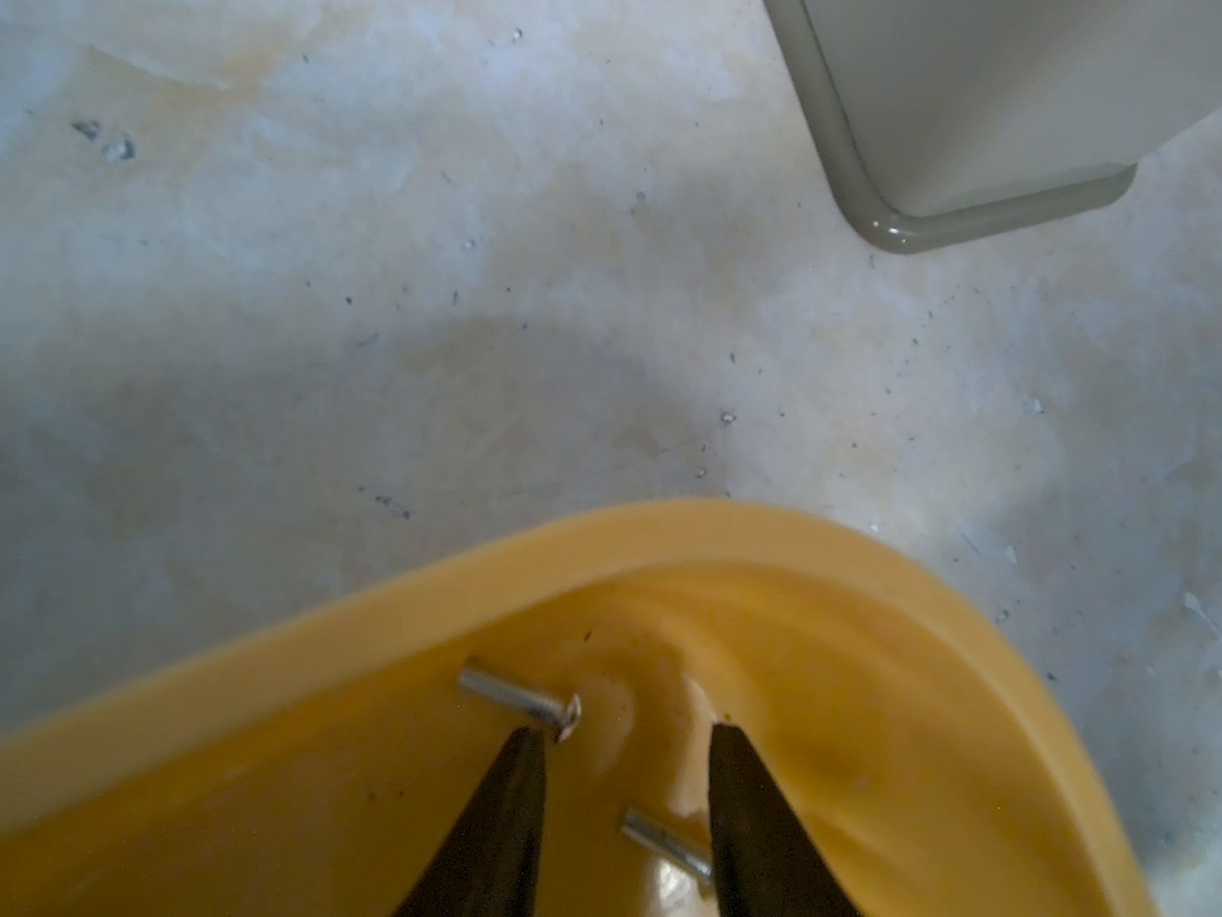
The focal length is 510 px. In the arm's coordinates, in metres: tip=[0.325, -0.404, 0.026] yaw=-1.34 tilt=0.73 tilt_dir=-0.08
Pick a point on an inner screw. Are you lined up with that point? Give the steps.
Inner screw: at (665, 846)
Spot straight below the gripper: (638, 736)
Error right in the picture ≈ 0.006 m
Error up in the picture ≈ -0.019 m
Picture right, in the arm's axes = (cos(yaw), sin(yaw)) = (cos(-1.34), sin(-1.34)) = (0.229, -0.973)
Picture up, in the arm's axes = (-sin(yaw), cos(yaw)) = (0.973, 0.229)
Move = error right × picture right + error up × picture up = 0.006 × (0.229, -0.973) + (-0.019) × (0.973, 0.229) = (-0.017, -0.010) m
Target = tip + move = (0.325, -0.404) + (-0.017, -0.010) = (0.308, -0.414) m
Distance to move = √((-0.017)² + (-0.010)²) = 0.01972 m
Lined up (within 0.02 m)? 0.01972 < 0.02, so yes
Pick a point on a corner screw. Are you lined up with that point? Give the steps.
Corner screw: at (516, 704)
Spot straight below the gripper: (638, 736)
Error right in the picture ≈ -0.023 m
Error up in the picture ≈ 0.006 m
Picture right, in the arm's axes = (cos(yaw), sin(yaw)) = (cos(-1.34), sin(-1.34)) = (0.229, -0.973)
Picture up, in the arm's axes = (-sin(yaw), cos(yaw)) = (0.973, 0.229)
Move = error right × picture right + error up × picture up = -0.023 × (0.229, -0.973) + 0.006 × (0.973, 0.229) = (0.001, 0.024) m
Target = tip + move = (0.325, -0.404) + (0.001, 0.024) = (0.326, -0.380) m
Distance to move = √(0.001² + 0.024²) = 0.024 m
Lined up (within 0.02 m)? 0.024 ≥ 0.02, so no
